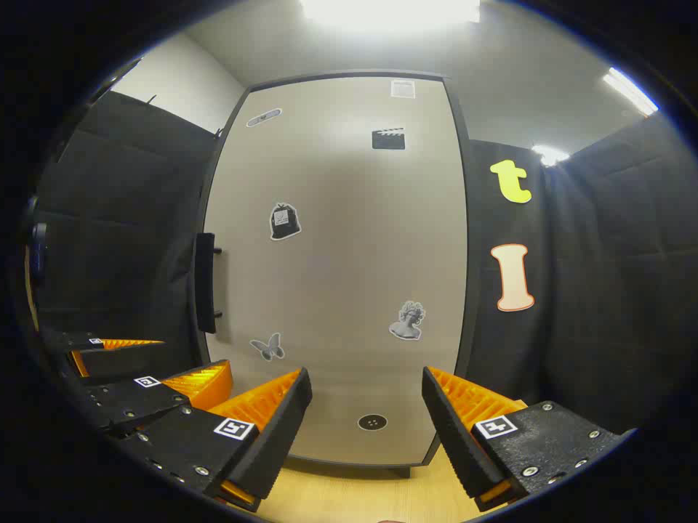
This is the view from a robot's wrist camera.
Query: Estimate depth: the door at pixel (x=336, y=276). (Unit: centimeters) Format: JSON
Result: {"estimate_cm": 27.8}
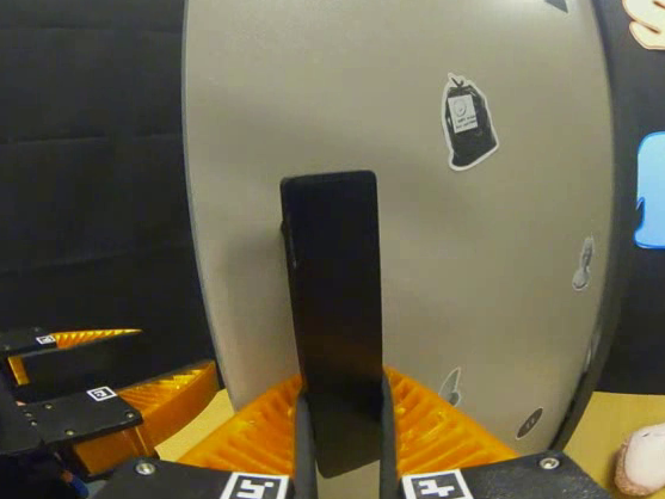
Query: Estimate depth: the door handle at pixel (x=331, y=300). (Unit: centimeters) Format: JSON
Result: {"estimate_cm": 11.6}
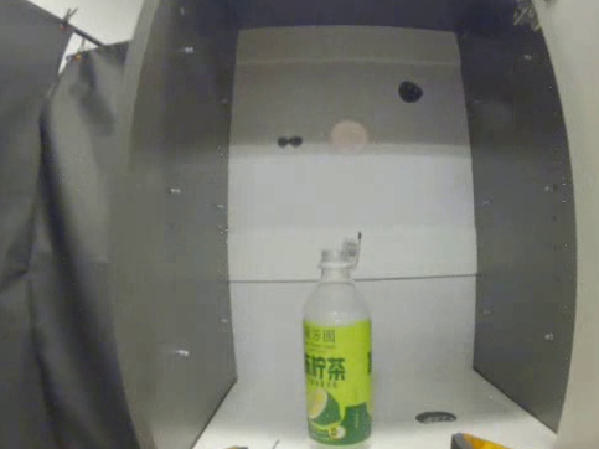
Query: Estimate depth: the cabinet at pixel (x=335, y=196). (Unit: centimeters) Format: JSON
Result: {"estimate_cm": 59.0}
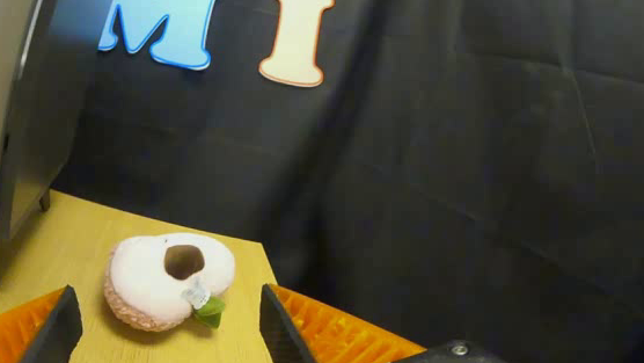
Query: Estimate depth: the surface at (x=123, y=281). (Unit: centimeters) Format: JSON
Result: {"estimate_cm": 37.7}
